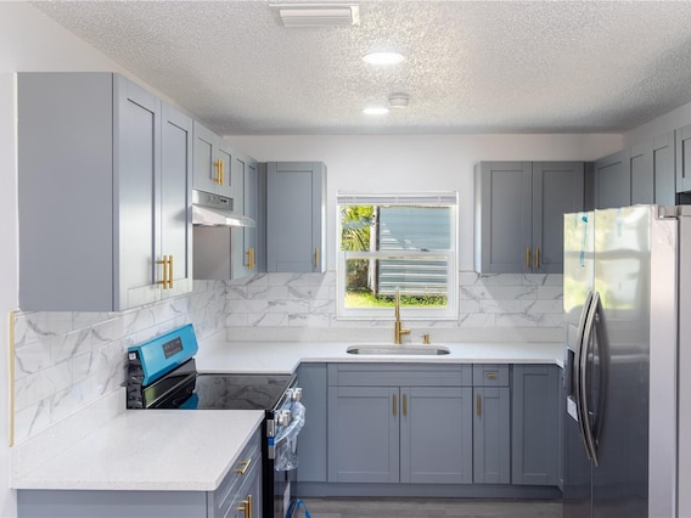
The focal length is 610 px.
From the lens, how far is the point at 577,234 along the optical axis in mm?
2835

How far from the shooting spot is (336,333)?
4.48 m

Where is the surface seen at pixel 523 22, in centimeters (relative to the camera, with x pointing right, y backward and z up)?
(64, -216, 84)

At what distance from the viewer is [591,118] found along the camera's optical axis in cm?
382

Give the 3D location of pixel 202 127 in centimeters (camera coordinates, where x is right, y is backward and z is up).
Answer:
(-67, -286, 62)

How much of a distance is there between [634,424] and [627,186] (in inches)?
71.4

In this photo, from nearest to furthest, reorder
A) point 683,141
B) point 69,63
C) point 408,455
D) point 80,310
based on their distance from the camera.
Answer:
point 80,310 < point 69,63 < point 683,141 < point 408,455

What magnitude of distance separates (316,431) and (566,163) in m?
2.43

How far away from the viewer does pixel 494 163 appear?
415 cm

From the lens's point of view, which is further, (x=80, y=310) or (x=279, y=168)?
(x=279, y=168)

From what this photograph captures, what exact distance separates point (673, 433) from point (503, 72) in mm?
1667

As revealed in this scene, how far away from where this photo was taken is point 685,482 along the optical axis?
6.84ft

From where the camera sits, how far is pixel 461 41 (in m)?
2.37

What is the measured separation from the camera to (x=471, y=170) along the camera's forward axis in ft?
14.5

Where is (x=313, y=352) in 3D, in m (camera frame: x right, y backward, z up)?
(-0.21, -4.01, -0.62)

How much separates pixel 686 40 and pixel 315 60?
1.48m

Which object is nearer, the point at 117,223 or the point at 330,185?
the point at 117,223

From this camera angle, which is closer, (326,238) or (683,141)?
(683,141)

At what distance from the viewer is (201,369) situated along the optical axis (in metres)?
3.52

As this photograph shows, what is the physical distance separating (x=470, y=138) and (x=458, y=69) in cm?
171

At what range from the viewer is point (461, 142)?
4407 mm

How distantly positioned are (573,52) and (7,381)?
7.94 ft

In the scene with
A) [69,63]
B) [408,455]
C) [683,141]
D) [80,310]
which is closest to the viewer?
[80,310]
